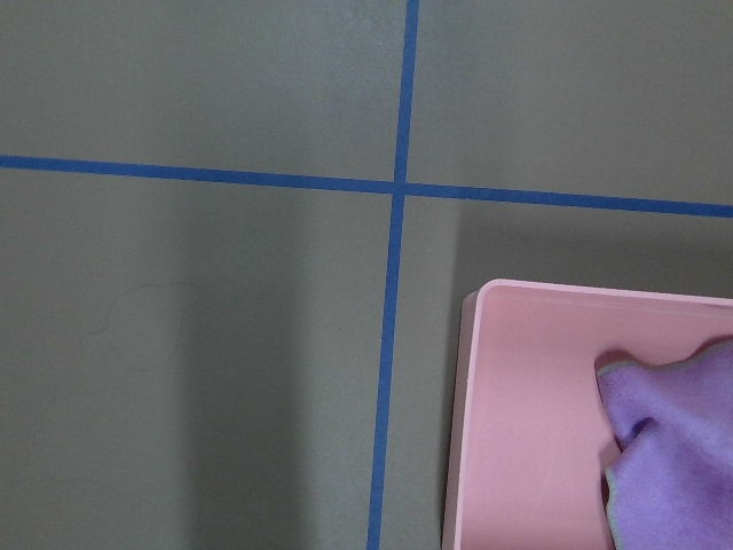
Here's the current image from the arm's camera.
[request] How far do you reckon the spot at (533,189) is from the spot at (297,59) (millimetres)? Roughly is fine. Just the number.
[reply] 221
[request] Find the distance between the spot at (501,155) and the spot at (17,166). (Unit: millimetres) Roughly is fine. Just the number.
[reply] 397
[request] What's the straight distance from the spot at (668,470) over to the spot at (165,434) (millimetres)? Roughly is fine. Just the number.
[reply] 394
